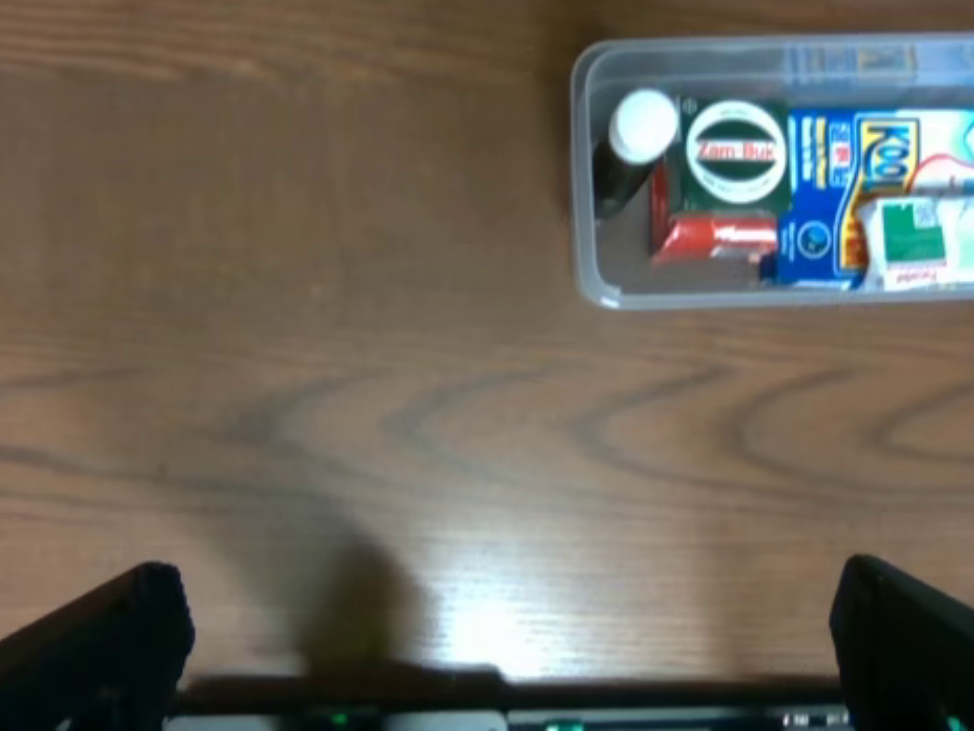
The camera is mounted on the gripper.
Input: The white packet at column 958, row 238 — how far ahead of the fingertips along the approach axis?
Output: About 30.5 centimeters.
Input: you're the gripper. is the green Zam-Buk box at column 729, row 152 less than 20 centimeters from your fingertips? Yes or no?
Output: No.
Input: In the image from the wrist camera, what shift lines the gripper up on the white cap at column 645, row 120?
Output: 7.0 centimeters to the right, 3.0 centimeters up.
Input: The gripper needs to line up with the white packet at column 958, row 238; what side-to-side move does that take?
Output: 26.4 centimeters to the right.
Input: How far does the hand need to go straight ahead to be even with the white cap at column 645, row 120?
Output: About 26.3 centimeters.
